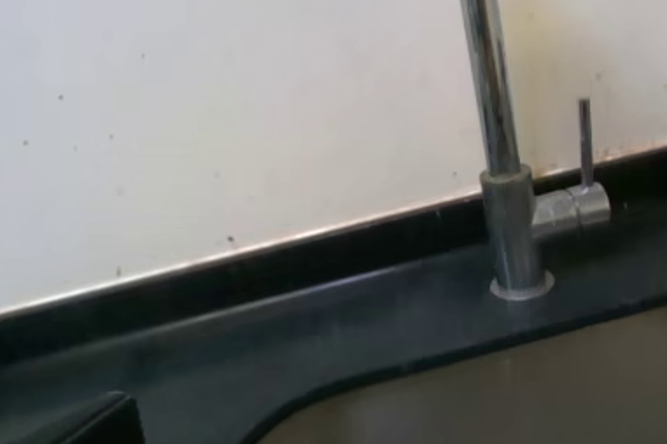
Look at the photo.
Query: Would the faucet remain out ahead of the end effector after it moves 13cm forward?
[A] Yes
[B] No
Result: [A] Yes
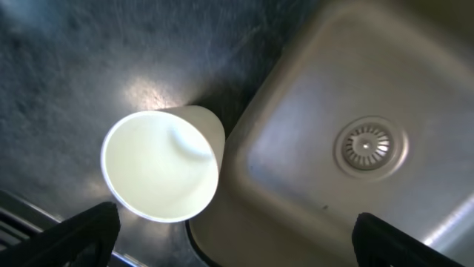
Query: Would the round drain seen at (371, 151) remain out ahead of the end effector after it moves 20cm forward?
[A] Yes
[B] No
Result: [A] Yes
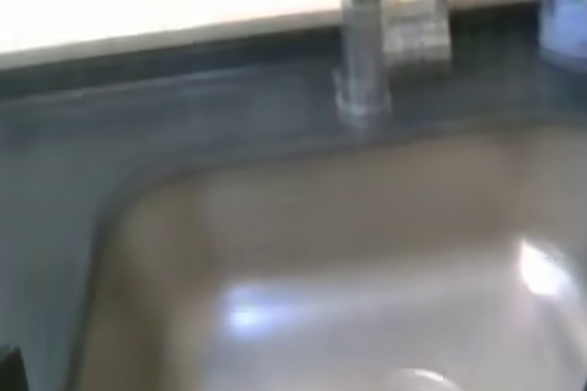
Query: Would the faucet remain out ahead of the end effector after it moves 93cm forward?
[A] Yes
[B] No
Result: [B] No
